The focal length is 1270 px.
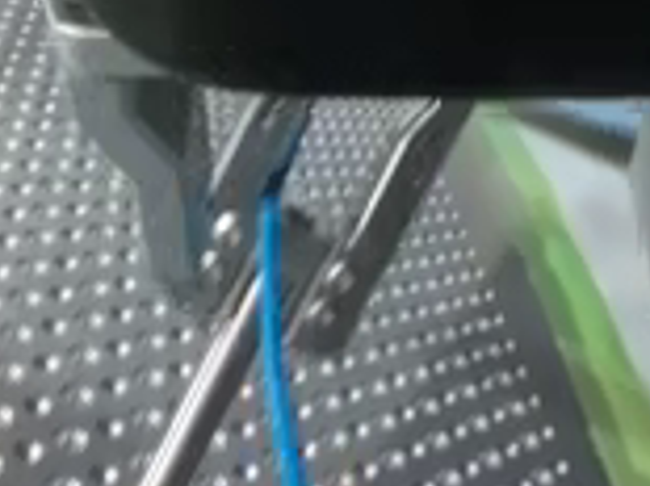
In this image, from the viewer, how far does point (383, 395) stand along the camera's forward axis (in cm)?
42.9

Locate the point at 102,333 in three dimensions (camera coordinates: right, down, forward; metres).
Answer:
(-0.067, 0.027, 0.385)

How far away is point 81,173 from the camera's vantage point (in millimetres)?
473

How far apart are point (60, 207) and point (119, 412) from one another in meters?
0.112

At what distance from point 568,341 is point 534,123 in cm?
36.3

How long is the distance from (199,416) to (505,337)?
31.9 centimetres

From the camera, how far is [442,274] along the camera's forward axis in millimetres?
546

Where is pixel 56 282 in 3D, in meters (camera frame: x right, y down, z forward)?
(-0.083, 0.012, 0.397)

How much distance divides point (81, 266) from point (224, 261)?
224 millimetres

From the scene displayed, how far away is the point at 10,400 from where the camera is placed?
33.6 centimetres

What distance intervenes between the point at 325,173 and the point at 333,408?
0.201 m

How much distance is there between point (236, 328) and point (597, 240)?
1.689ft

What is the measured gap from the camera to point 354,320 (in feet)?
0.667

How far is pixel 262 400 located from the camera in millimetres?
392

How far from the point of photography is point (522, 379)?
48.9 centimetres

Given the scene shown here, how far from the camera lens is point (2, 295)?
378 mm

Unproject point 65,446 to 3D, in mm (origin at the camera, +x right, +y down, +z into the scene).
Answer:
(-68, 53, 335)

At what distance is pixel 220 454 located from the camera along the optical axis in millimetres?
358

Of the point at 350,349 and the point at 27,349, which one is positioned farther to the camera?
the point at 350,349
